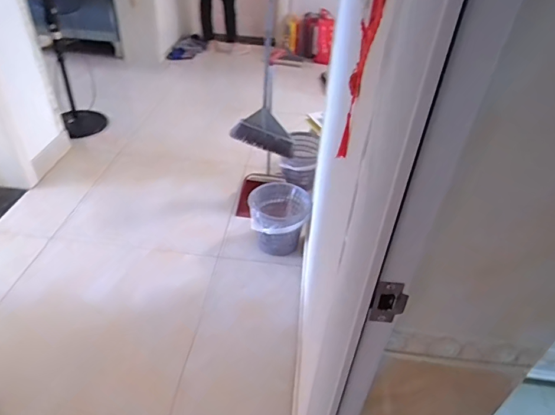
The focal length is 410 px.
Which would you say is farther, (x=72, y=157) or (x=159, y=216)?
(x=72, y=157)

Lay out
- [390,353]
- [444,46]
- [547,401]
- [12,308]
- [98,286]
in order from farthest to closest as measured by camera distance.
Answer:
[98,286], [12,308], [547,401], [390,353], [444,46]

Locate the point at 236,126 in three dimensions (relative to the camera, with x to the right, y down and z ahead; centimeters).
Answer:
(-21.4, -42.0, 214.1)

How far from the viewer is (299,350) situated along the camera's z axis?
4.494 ft

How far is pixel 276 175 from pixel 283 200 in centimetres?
38.0

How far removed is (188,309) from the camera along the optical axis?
1.77 metres

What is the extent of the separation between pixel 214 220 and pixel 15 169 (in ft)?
3.60

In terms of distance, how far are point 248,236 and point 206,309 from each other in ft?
1.73

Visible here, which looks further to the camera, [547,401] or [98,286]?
[98,286]

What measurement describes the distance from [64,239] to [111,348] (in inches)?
24.77

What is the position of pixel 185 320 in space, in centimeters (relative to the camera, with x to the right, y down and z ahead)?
(-39.3, 48.3, 173.2)

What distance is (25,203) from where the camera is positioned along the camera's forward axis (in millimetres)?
2185

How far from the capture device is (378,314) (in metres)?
0.48

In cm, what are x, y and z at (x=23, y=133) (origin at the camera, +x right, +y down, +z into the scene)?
(-134.4, -39.2, 218.5)

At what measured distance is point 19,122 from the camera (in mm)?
2148

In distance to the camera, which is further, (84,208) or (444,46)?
(84,208)

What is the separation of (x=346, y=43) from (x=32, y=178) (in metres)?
1.94

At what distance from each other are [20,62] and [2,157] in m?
0.50

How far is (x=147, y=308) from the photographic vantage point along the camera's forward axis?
5.913 ft

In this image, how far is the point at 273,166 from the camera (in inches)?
94.73

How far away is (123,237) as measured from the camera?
82.10 inches

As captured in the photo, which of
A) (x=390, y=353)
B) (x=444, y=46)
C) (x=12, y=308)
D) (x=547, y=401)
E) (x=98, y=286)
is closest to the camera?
(x=444, y=46)

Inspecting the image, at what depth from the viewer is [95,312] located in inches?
71.15
